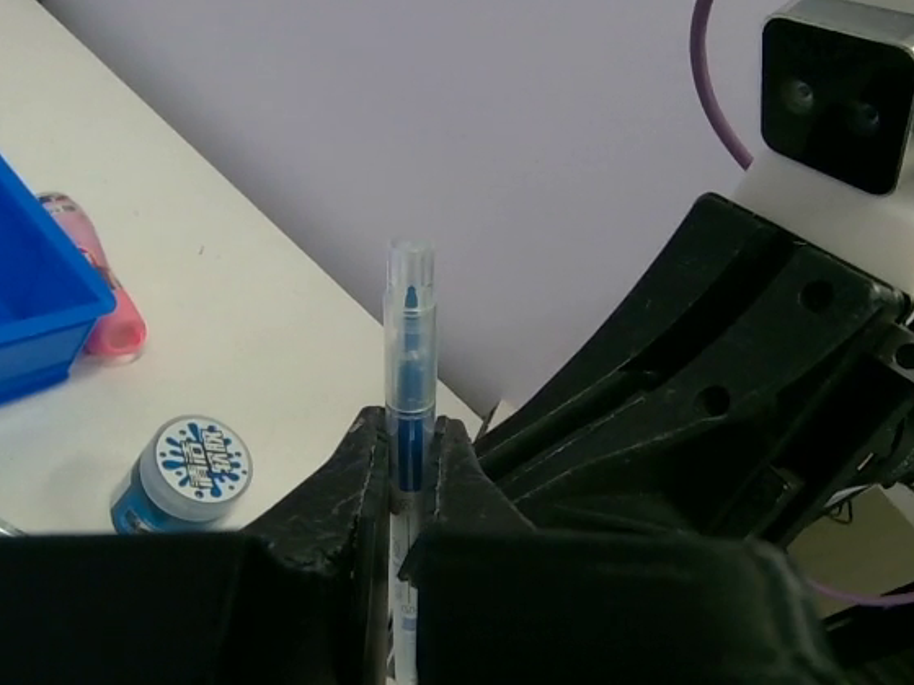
### What's the camera depth reading for the pink tube? Measure in m.
I'd estimate 0.450 meters.

### Left of the end effector or right of it, where's the pink tube?
Should be left.

### Determine how far the end effector tips are from the blue pen. Measure in m.
Distance is 0.026 meters.

